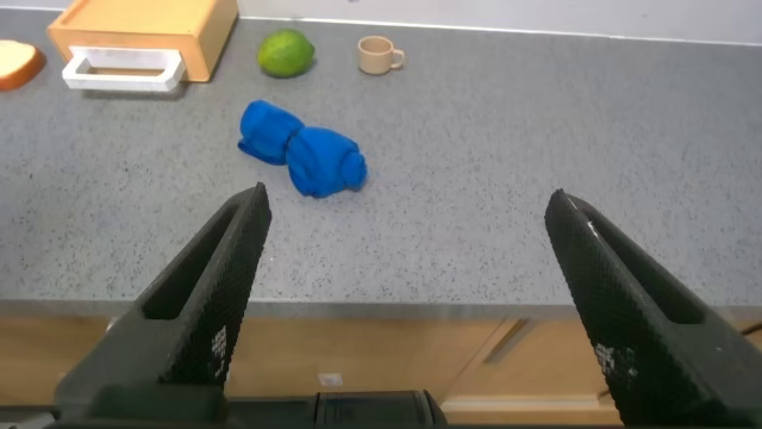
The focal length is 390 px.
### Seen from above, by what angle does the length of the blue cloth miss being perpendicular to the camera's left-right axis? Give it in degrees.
59 deg.

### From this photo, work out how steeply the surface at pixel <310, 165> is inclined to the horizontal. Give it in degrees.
50 deg.

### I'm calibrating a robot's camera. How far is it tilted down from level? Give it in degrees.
53 deg.

